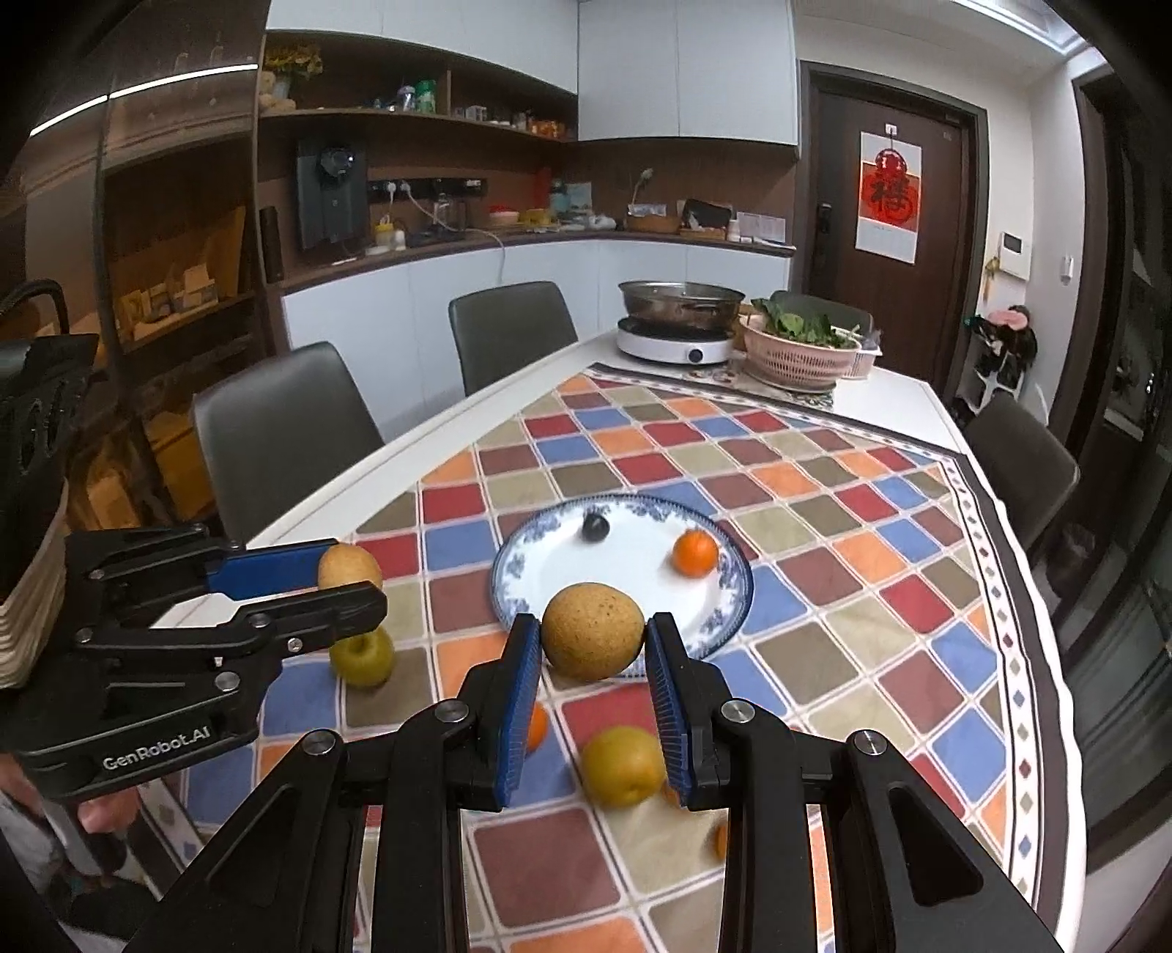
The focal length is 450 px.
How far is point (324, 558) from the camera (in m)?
0.14
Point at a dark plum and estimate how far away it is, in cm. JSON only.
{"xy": [595, 526], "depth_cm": 40.9}
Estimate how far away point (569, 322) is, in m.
1.12
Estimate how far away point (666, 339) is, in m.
0.80
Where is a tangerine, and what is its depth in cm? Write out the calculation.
Location: (694, 552)
Endpoints: (686, 578), (706, 531)
Size in the image = sqrt((706 - 686)^2 + (578 - 531)^2) = 51 px
Actual size ≈ 4.2 cm
Depth = focal length * actual size / size in the image = 450 * 4.2 / 51 = 37.1 cm
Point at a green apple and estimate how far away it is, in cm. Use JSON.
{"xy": [363, 658], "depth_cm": 26.3}
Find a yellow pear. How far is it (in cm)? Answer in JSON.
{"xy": [623, 764], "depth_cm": 20.5}
